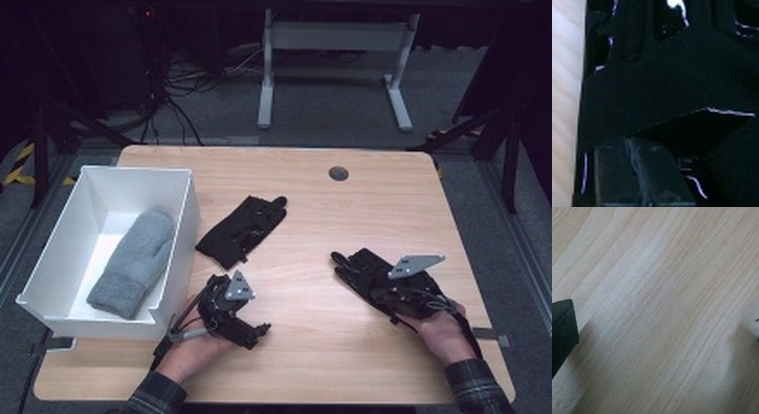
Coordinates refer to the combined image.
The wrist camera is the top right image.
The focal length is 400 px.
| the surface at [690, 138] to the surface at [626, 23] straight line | 4.1 centimeters |
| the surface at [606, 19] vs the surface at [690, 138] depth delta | 2.1 centimeters |
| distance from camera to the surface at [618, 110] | 9.9 centimeters |
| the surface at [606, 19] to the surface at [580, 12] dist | 2.5 centimeters |
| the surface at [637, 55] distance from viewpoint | 11.0 centimeters |
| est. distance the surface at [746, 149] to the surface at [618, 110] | 3.2 centimeters |
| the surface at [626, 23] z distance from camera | 11.7 centimeters |
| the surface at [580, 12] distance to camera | 14.0 centimeters |
